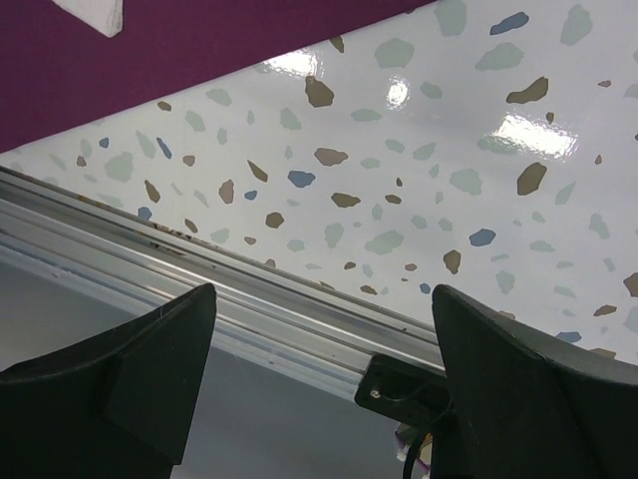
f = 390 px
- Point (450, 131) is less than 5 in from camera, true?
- No.
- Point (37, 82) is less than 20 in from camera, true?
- Yes.
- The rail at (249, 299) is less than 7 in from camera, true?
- No.
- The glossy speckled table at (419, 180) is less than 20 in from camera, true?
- Yes.
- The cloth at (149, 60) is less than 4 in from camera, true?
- No.
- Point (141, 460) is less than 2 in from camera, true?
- No.
